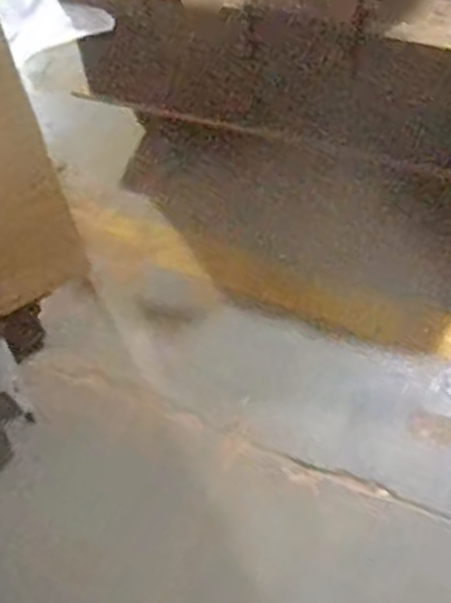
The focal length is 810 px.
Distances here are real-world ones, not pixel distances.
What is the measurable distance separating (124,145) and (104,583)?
37.37 inches

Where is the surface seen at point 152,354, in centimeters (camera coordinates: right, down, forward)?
(-15.1, 10.8, 171.0)

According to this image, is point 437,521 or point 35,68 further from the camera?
point 35,68

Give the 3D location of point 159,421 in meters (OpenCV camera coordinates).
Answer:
(-0.131, 0.240, 1.665)

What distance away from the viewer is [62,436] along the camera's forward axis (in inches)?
65.18

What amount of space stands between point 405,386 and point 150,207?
0.712 metres

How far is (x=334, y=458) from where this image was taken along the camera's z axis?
159.3 centimetres

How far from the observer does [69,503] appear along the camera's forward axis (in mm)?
1609

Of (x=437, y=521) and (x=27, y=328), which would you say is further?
(x=27, y=328)

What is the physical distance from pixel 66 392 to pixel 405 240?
2.450 feet

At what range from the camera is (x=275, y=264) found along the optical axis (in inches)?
68.84

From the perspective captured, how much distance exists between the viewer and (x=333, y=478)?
1577 millimetres

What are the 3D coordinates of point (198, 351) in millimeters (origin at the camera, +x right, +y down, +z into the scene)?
(-57, 103, 1705)

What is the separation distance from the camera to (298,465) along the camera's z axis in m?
1.603

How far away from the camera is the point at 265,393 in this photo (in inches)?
65.28

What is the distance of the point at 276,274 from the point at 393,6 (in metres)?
0.610

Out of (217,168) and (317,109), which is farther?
(217,168)

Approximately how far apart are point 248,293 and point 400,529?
22.37 inches

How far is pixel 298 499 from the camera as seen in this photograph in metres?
1.584

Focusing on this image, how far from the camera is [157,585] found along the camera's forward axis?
5.167 ft

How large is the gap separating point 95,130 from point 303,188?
0.547m
